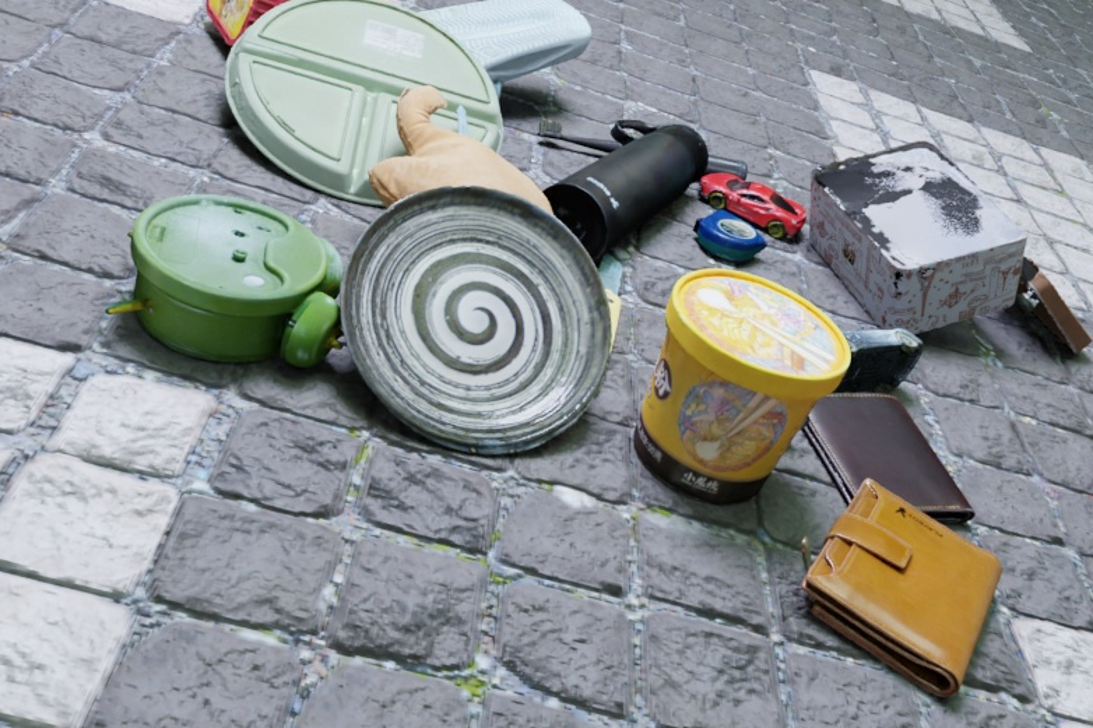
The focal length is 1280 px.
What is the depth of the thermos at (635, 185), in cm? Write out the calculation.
Opposite edges: (569, 229), (691, 127)
Actual size across the line of sight: about 13.7 cm
Apparent size = sqrt((691 - 569)^2 + (229 - 127)^2) = 159 px
Depth = focal length * actual size / apparent size = 1280 * 13.7 / 159 = 110.3 cm
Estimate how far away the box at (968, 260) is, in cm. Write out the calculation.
Opposite edges: (869, 153), (1073, 355)
Actual size across the line of sight: about 26.1 cm
Apparent size = sqrt((1073 - 869)^2 + (355 - 153)^2) = 287 px
Depth = focal length * actual size / apparent size = 1280 * 26.1 / 287 = 116.4 cm
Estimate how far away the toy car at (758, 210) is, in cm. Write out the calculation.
Opposite edges: (702, 176), (802, 228)
Actual size across the line of sight: about 10.6 cm
Apparent size = sqrt((802 - 702)^2 + (228 - 176)^2) = 113 px
Depth = focal length * actual size / apparent size = 1280 * 10.6 / 113 = 120.1 cm
